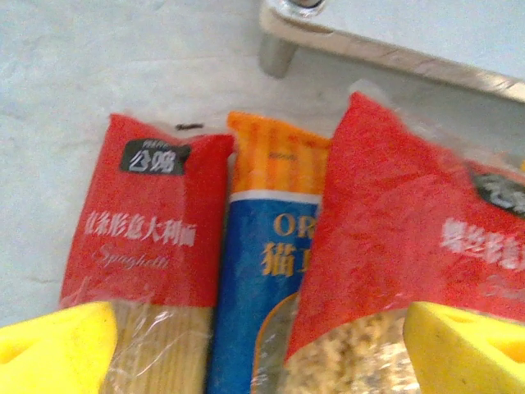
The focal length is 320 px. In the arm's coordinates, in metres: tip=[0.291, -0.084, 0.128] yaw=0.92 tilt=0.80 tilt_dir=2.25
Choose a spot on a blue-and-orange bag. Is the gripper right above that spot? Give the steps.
Blue-and-orange bag: pixel (262, 272)
Where the gripper would land: (223, 312)
Gap right in the picture ≈ 0.018 m
Gap up in the picture ≈ 0.020 m
Picture right, in the arm's axes = (cos(yaw), sin(yaw)) = (cos(0.92), sin(0.92)) = (0.606, 0.796)
Picture up, in the arm's axes = (-sin(yaw), cos(yaw)) = (-0.796, 0.606)
Move = gap right × picture right + gap up × picture up = 0.018 × (0.606, 0.796) + 0.020 × (-0.796, 0.606) = (-0.005, 0.026) m
New position = tip + move = (0.291, -0.084) + (-0.005, 0.026) = (0.286, -0.058) m
Length of the move = √((-0.005)² + 0.026²) = 0.026 m
Lined up (within 0.02 m)? 0.026 ≥ 0.02, so no
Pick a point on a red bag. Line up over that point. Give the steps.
Red bag: pixel (402, 231)
Where the gripper would land: (223, 312)
Gap right in the picture ≈ 0.065 m
Gap up in the picture ≈ 0.033 m
Picture right, in the arm's axes = (cos(yaw), sin(yaw)) = (cos(0.92), sin(0.92)) = (0.606, 0.796)
Picture up, in the arm's axes = (-sin(yaw), cos(yaw)) = (-0.796, 0.606)
Move = gap right × picture right + gap up × picture up = 0.065 × (0.606, 0.796) + 0.033 × (-0.796, 0.606) = (0.013, 0.072) m
New position = tip + move = (0.291, -0.084) + (0.013, 0.072) = (0.304, -0.012) m
Length of the move = √(0.013² + 0.072²) = 0.073 m
Lined up to begin with (within 0.02 m)? 0.073 ≥ 0.02, so no
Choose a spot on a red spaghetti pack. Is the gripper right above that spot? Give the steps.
Red spaghetti pack: pixel (148, 238)
Where the gripper would land: (223, 312)
Gap right in the picture ≈ -0.039 m
Gap up in the picture ≈ 0.035 m
Picture right, in the arm's axes = (cos(yaw), sin(yaw)) = (cos(0.92), sin(0.92)) = (0.606, 0.796)
Picture up, in the arm's axes = (-sin(yaw), cos(yaw)) = (-0.796, 0.606)
Move = gap right × picture right + gap up × picture up = -0.039 × (0.606, 0.796) + 0.035 × (-0.796, 0.606) = (-0.051, -0.010) m
New position = tip + move = (0.291, -0.084) + (-0.051, -0.010) = (0.240, -0.094) m
Length of the move = √((-0.051)² + (-0.010)²) = 0.052 m
Lined up (within 0.02 m)? 0.052 ≥ 0.02, so no
